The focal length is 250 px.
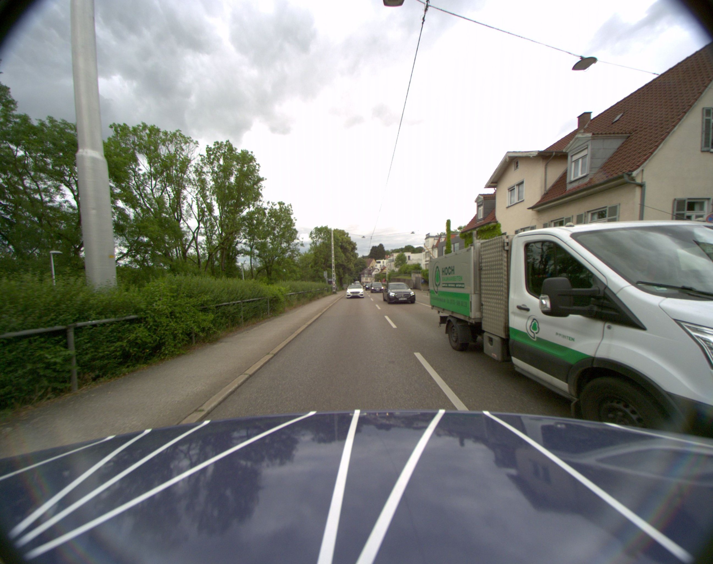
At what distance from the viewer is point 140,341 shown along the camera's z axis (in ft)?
14.7

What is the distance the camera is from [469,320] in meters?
4.48

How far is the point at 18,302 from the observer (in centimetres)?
320

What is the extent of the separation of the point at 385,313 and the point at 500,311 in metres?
10.2

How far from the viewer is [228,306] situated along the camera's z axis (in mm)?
7610

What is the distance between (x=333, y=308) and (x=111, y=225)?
1933cm

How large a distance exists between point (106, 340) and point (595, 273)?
7.91 m

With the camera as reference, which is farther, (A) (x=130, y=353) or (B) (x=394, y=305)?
(B) (x=394, y=305)

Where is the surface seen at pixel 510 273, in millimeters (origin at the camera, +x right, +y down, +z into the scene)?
(2067, -158, 3401)

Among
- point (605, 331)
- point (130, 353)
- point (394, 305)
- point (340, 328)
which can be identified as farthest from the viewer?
point (394, 305)

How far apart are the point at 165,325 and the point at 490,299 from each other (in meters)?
5.92

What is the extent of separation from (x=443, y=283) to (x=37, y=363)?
256 inches

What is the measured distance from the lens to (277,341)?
715cm

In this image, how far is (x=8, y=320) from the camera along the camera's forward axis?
3004 mm

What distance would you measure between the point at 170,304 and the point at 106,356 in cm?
172

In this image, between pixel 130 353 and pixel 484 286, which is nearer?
pixel 484 286

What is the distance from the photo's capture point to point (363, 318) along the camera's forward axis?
11546 mm

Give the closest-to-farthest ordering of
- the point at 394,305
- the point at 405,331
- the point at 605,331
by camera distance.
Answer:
1. the point at 605,331
2. the point at 405,331
3. the point at 394,305

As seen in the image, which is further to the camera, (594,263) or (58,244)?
(58,244)

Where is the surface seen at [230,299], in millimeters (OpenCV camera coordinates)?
(-4072, 468, 8015)

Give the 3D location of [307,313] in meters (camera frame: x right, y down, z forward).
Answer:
(-2.72, 1.53, 13.46)

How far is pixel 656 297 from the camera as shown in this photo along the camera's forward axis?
117 inches

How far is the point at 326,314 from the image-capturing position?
42.8ft
